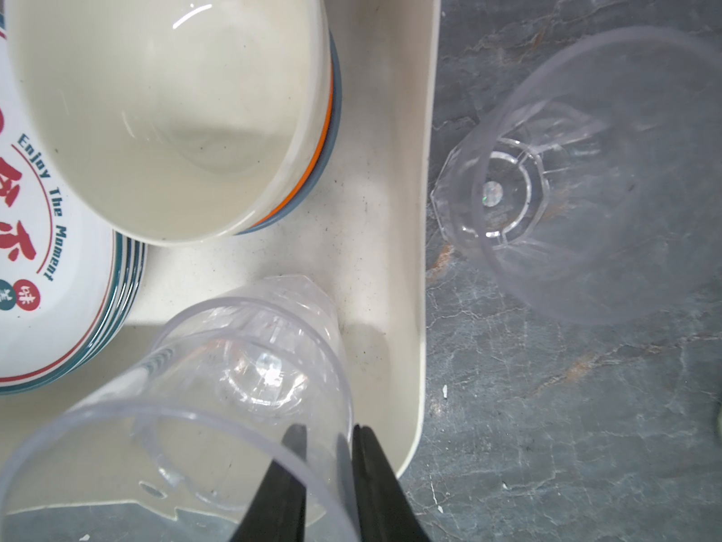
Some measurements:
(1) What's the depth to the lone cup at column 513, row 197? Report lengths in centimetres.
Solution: Its depth is about 19cm.
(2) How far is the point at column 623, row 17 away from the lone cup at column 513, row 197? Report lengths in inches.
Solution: Somewhere around 4in.
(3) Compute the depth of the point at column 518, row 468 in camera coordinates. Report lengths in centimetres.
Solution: It's about 23cm away.
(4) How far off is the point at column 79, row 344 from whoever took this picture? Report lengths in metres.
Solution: Maybe 0.16m.
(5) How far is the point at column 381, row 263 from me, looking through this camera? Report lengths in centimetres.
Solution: Approximately 19cm.
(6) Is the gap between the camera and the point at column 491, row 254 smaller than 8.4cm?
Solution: No
